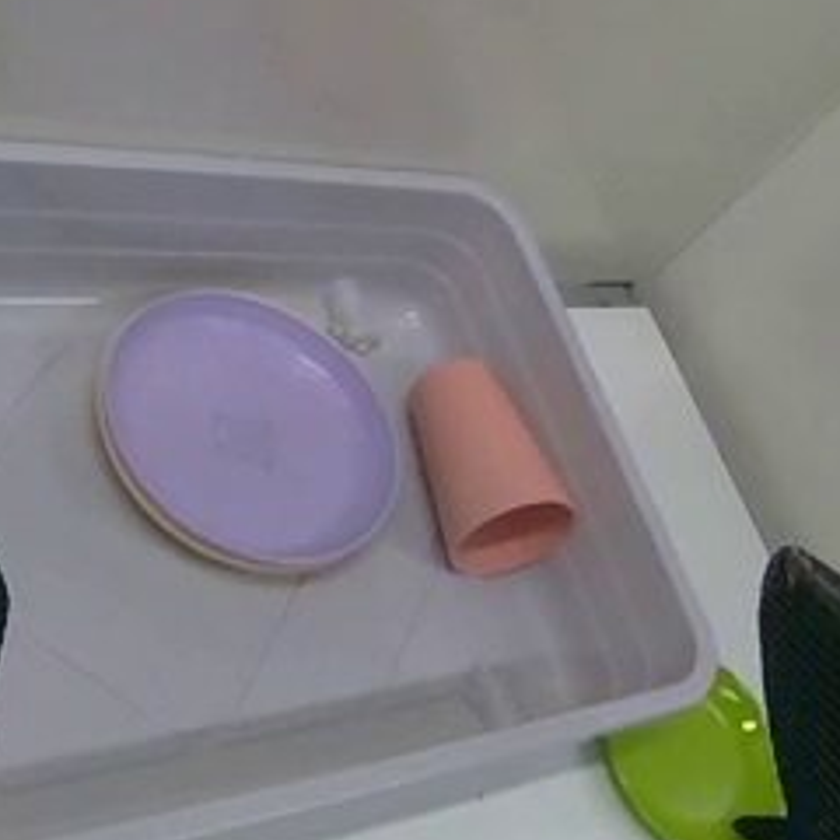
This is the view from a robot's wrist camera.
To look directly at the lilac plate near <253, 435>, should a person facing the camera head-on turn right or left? Right.
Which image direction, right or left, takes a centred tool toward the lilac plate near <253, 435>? Left.
